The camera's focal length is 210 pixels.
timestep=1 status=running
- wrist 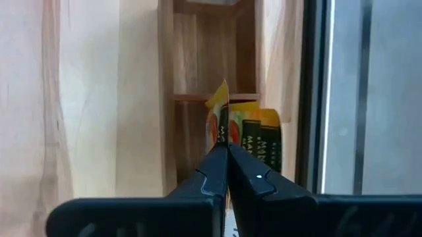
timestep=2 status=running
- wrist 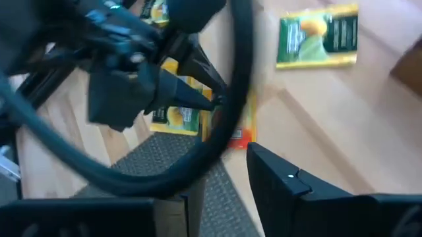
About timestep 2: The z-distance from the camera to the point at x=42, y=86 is 429 millimeters.
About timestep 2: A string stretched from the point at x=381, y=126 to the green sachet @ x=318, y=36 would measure 107 millimeters.
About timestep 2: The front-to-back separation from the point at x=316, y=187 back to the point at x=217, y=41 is 222 millimeters.
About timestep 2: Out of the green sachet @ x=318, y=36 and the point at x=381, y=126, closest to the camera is the point at x=381, y=126.
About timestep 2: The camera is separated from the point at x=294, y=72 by 232 millimeters.
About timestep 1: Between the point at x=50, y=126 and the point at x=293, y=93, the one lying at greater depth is the point at x=293, y=93.
